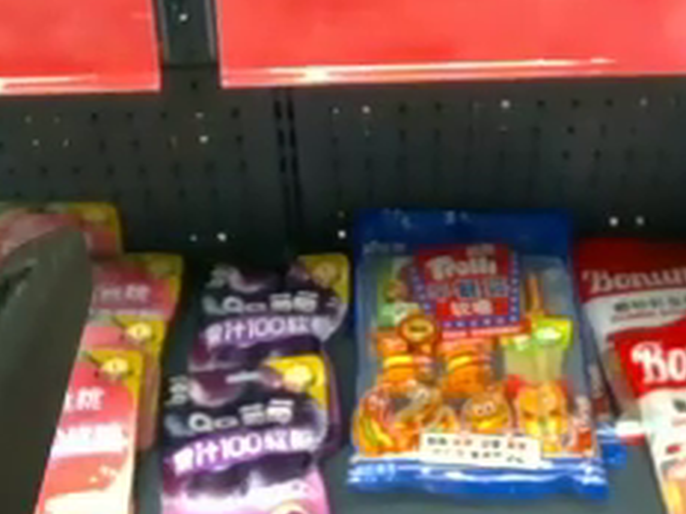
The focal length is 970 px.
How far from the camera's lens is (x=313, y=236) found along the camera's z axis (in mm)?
753

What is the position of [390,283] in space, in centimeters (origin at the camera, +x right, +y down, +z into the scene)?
(3.4, 2.0, 67.4)

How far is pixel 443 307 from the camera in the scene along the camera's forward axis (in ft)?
2.161

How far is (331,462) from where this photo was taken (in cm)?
61.3

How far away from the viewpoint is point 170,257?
28.86 inches

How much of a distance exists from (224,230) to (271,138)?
8.9 cm

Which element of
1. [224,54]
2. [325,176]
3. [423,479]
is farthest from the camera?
[325,176]

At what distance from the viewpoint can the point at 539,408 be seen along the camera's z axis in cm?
60.4

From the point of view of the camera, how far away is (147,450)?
0.628 meters

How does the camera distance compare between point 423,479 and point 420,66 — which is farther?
point 423,479

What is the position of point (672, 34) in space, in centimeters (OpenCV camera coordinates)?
(9.7, -6.5, 28.3)

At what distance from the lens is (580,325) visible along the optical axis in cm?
65.8

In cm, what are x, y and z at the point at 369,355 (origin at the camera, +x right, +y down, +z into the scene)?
(1.9, 6.6, 63.7)

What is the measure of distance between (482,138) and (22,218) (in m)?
0.342

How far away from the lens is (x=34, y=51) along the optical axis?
28.8cm

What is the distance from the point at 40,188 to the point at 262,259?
0.171 metres

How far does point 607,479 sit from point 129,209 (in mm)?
396

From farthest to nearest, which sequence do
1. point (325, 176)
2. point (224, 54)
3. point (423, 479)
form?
point (325, 176)
point (423, 479)
point (224, 54)

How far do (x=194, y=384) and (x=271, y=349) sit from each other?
5.7 cm

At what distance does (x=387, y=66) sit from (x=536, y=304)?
1.336ft

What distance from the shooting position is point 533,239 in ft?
2.325

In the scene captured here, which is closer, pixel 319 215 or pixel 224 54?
pixel 224 54

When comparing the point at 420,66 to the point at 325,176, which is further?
the point at 325,176
